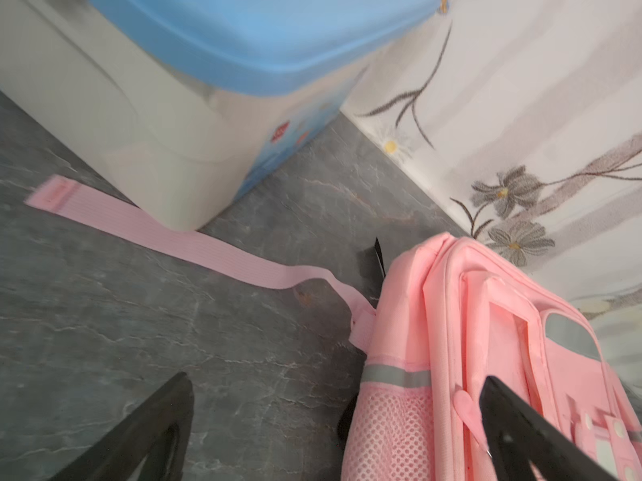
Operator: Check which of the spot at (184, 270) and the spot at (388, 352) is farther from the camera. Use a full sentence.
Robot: Measured from the camera, the farther of the spot at (184, 270) and the spot at (388, 352) is the spot at (184, 270).
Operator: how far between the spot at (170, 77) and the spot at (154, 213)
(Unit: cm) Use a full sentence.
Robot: The vector from the spot at (170, 77) to the spot at (154, 213) has a length of 12.7 centimetres.
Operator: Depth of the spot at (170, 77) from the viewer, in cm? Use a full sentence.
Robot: Relative to the camera, the spot at (170, 77) sits at a depth of 10.1 centimetres.
